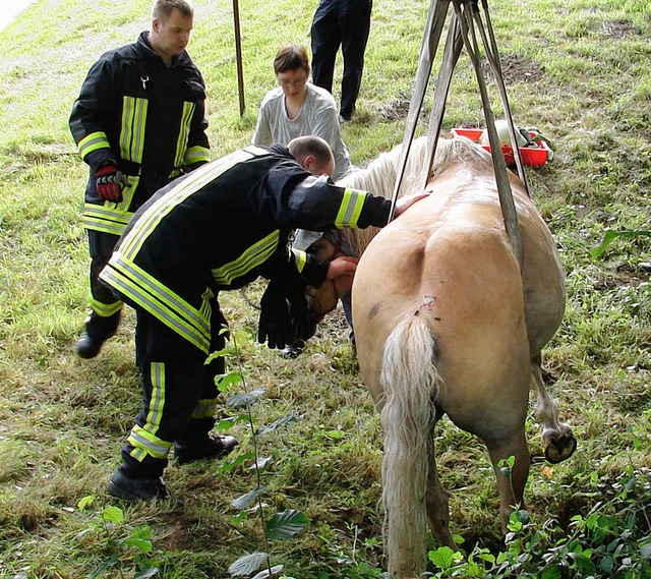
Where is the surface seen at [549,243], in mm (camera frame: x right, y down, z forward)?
(844, -172, 2727)

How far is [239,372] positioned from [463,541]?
1.04 metres

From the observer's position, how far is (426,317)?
2135 millimetres

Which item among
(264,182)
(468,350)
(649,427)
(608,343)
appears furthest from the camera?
(608,343)

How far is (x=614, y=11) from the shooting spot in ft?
28.1

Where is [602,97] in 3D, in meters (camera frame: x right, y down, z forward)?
(2.63, -1.83, 6.88)

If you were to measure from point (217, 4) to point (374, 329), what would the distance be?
33.6ft

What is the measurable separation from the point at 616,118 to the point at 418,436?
209 inches

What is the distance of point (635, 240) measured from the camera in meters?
4.88

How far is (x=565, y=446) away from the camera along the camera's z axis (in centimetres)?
318

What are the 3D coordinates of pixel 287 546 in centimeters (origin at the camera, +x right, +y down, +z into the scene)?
(-15, 99, 279)

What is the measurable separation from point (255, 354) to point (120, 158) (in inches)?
52.4

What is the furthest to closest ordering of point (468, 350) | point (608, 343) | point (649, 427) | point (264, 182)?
point (608, 343), point (649, 427), point (264, 182), point (468, 350)

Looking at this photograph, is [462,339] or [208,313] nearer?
[462,339]

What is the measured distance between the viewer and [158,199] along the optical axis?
287 cm

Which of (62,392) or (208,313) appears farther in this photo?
(62,392)

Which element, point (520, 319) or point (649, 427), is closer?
point (520, 319)

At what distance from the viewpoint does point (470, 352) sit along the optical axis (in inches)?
83.1

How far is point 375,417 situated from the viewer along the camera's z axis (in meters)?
3.57

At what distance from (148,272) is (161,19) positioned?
4.69ft

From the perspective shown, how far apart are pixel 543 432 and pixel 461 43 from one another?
1.76 m

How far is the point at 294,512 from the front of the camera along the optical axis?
224 cm

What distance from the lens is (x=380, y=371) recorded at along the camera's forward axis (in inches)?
89.9
